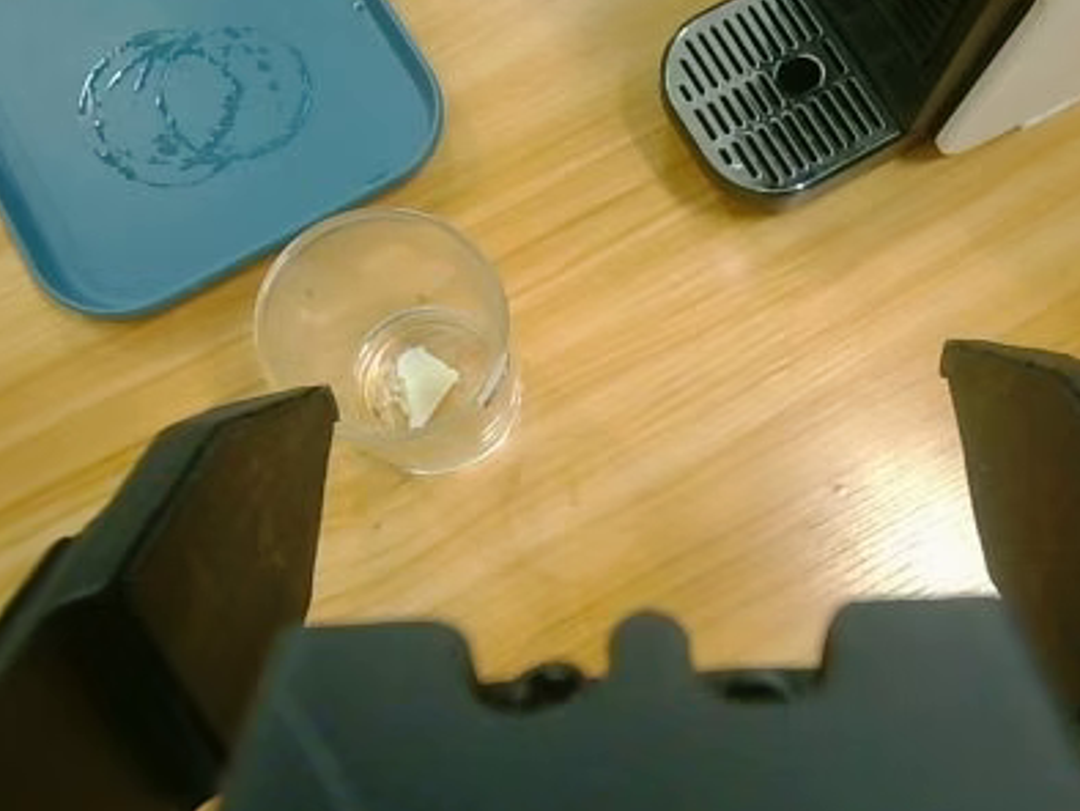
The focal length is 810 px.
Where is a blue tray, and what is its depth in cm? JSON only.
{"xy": [174, 67], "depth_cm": 33.2}
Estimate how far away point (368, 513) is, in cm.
30.7
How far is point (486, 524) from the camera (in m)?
0.31
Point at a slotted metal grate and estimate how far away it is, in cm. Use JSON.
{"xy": [768, 97], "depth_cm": 32.0}
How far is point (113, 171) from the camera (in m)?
0.32
